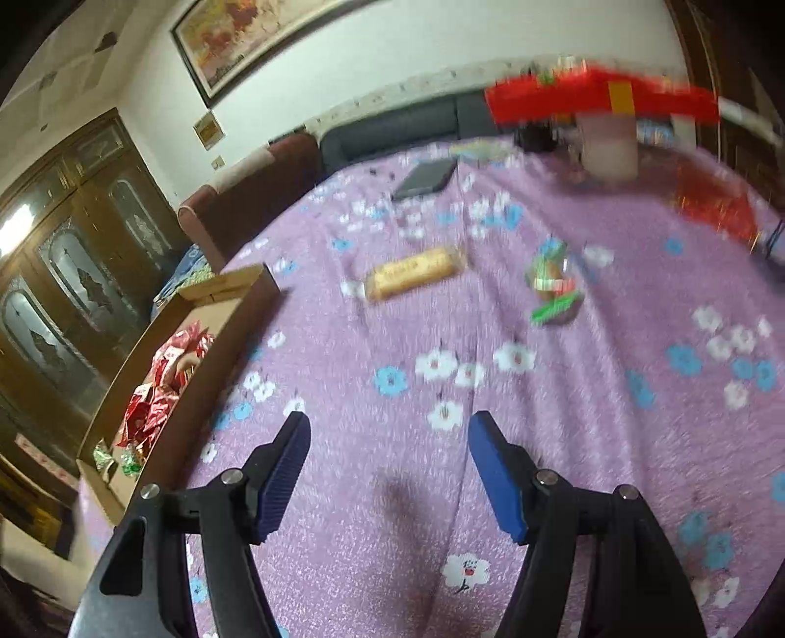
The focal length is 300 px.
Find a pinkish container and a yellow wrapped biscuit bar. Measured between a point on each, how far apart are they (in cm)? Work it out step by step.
Pinkish container: pixel (611, 147), depth ≈ 22.9 cm
Yellow wrapped biscuit bar: pixel (417, 273), depth ≈ 23.7 cm
Gap across the image ≈ 29.9 cm
Depth gap = 23.7 - 22.9 = 0.8 cm
Straight-line distance = √(gap across the image² + depth gap²) = √(29.9² + 0.8²) = 29.9 cm
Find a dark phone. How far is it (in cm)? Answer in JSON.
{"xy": [427, 178], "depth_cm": 40.4}
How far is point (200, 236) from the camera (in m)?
1.158
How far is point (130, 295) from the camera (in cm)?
218.0
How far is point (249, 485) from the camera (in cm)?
6.9
